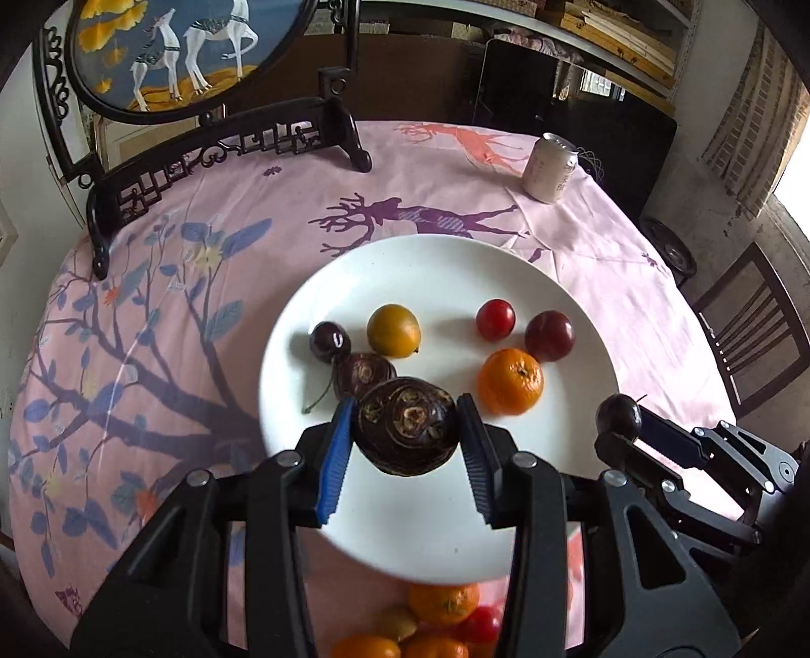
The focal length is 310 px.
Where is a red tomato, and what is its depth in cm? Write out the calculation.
Pixel: (496, 316)
Opposite edges: (486, 301), (504, 337)
Apparent size = sqrt((504 - 486)**2 + (337 - 301)**2) = 40 px
Actual size ~ 2.9 cm
Distance = focal length * actual size / apparent size = 310 * 2.9 / 40 = 22.5 cm
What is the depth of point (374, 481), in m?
0.173
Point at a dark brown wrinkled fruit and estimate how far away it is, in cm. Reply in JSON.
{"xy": [406, 423], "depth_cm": 10.6}
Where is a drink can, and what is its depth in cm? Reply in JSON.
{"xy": [552, 161], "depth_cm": 33.4}
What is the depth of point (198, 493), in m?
0.059
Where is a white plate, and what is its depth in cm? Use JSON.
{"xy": [417, 528], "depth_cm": 15.7}
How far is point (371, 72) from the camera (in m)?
0.757
